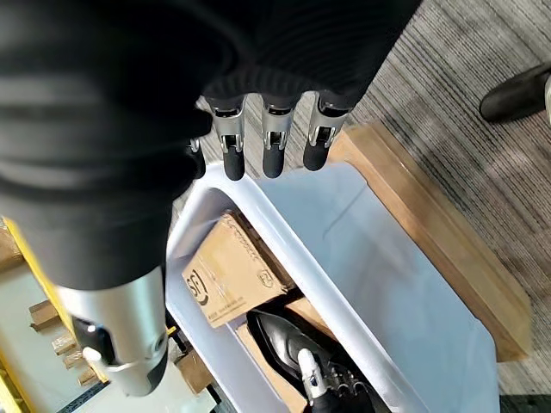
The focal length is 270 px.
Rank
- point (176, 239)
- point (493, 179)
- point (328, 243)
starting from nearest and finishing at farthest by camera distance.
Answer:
point (328, 243) < point (176, 239) < point (493, 179)

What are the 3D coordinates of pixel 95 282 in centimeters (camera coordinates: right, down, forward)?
(-3.7, 1.4, 6.1)

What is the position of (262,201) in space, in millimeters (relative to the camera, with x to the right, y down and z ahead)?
(0, -17, 251)

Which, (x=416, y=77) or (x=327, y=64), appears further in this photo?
(x=416, y=77)

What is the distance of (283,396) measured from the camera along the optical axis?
50.6cm

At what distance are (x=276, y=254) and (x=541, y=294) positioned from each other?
0.546 meters

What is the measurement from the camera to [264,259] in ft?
1.094

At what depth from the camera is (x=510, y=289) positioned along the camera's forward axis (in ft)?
1.493

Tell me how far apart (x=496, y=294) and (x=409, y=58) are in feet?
1.409

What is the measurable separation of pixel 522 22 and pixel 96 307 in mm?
632

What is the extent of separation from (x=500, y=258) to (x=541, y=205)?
11.2 centimetres

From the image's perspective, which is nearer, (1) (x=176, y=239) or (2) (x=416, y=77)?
(1) (x=176, y=239)

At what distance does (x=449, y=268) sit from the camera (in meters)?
0.416

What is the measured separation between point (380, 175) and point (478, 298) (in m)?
0.232

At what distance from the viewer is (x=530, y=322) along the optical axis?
0.439 m

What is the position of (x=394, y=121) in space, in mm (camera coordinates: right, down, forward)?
(260, -193, 536)

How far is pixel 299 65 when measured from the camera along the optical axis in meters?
0.069

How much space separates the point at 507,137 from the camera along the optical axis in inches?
17.64

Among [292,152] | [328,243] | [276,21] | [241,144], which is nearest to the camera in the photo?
[276,21]

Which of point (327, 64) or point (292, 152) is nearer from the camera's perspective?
point (327, 64)

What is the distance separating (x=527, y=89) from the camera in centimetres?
39.3

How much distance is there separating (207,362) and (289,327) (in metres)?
0.214

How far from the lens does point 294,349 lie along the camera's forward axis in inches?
15.67
